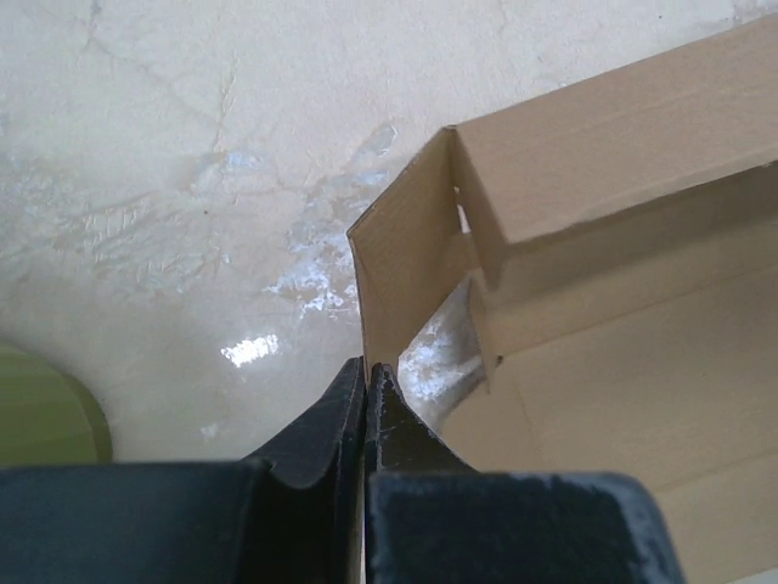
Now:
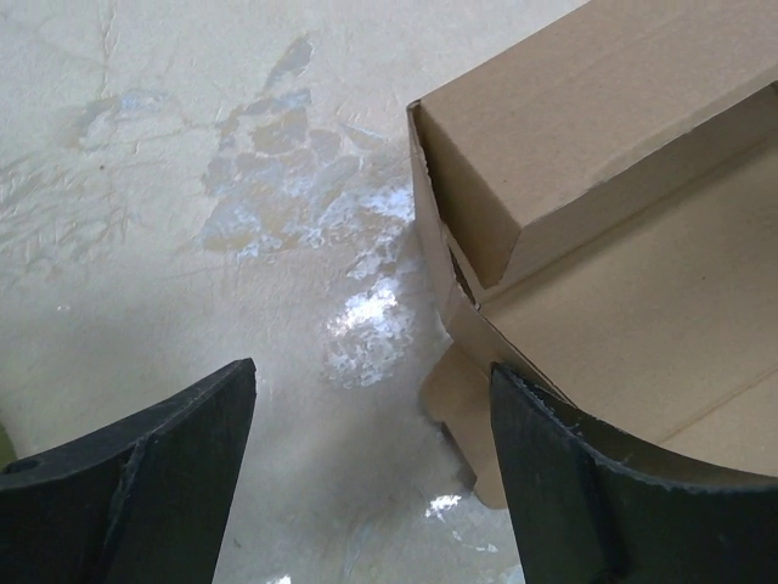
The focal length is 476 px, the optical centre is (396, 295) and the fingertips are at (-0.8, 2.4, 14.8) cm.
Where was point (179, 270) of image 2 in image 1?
[256, 311]
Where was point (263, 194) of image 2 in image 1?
[333, 256]
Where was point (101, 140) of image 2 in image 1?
[208, 188]
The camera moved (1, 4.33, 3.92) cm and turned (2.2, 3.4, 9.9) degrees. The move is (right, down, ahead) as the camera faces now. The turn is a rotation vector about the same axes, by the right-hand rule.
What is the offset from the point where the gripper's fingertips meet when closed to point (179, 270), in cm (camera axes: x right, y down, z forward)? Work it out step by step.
Same point in image 1: (256, 311)
Lens distortion: small
With the camera's turn undone = (256, 311) rotated by (-2.2, -3.4, -9.9) degrees = (231, 357)
Shift in y = 357 - 270 = 87 px
Pixels from centre = 357 - 295 = 62 px
Depth = (focal length × move down - pixels from centre × move ahead) / shift = (476 × 4.33 - 62 × 3.92) / 87 = (2061.08 - 243.04) / 87 = 1818.04 / 87 = 20.9 cm
Right of the camera = (x - centre x) × depth / focal length = (179 - 396) × 20.9 / 476 = -9.5 cm
Down from the camera = (y - centre y) × depth / focal length = (270 - 295) × 20.9 / 476 = -1.1 cm
From the fingertips = (right, down, depth) - fingertips = (-9.5, -1.1, 20.9) - (-0.8, 2.4, 14.8) = (-8.7, -3.5, 6.1) cm
Between the fingers? no
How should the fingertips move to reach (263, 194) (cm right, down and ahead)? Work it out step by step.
Same point in image 1: (333, 256)
Lens distortion: small
With the camera's turn undone = (333, 256) rotated by (-2.2, -3.4, -9.9) degrees = (300, 288)
Shift in y = 288 - 194 = 94 px
Pixels from centre = 288 - 295 = -7 px
Depth = (focal length × move down - pixels from centre × move ahead) / shift = (476 × 4.33 - (-7) × 3.92) / 94 = (2061.08 - (-27.44)) / 94 = 2088.52 / 94 = 22.2 cm
Right of the camera = (x - centre x) × depth / focal length = (263 - 396) × 22.2 / 476 = -6.2 cm
Down from the camera = (y - centre y) × depth / focal length = (194 - 295) × 22.2 / 476 = -4.7 cm
From the fingertips = (right, down, depth) - fingertips = (-6.2, -4.7, 22.2) - (-0.8, 2.4, 14.8) = (-5.4, -7.1, 7.4) cm
Between the fingers? no
